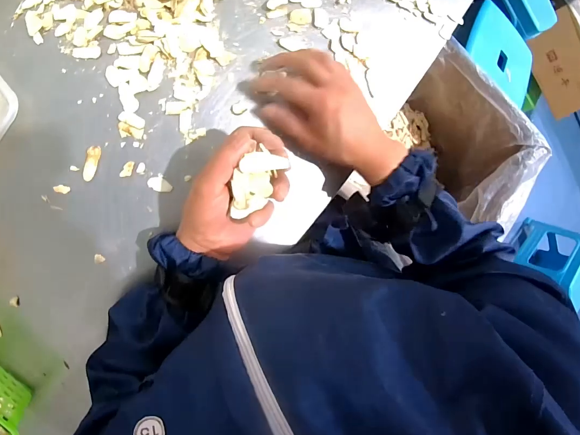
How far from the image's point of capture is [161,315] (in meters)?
0.30

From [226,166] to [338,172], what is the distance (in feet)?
0.51

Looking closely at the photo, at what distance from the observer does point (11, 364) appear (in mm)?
312

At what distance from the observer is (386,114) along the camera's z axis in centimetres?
41.0

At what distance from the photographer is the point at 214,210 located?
11.79 inches

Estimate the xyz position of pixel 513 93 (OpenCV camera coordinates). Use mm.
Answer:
(633, -324, 726)

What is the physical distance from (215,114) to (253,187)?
114 mm

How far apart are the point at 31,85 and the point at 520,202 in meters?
0.83

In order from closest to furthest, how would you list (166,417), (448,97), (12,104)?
(166,417) → (12,104) → (448,97)

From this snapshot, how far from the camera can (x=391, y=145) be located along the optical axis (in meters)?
0.34

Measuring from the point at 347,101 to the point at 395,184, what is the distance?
0.321ft

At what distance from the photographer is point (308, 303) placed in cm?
22.9

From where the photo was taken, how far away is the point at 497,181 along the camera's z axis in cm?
58.3

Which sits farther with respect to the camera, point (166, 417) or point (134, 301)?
point (134, 301)

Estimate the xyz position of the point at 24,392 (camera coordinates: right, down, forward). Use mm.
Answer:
(-355, 255, 301)

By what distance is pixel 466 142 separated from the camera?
29.62 inches

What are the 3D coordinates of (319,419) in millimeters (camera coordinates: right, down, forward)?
(19, 115, 164)

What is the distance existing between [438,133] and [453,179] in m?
0.16

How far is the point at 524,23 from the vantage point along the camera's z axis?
0.80 m

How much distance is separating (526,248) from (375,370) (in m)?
1.61

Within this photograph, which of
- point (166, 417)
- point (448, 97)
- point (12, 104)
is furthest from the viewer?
point (448, 97)

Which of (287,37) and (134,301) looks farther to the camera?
(287,37)
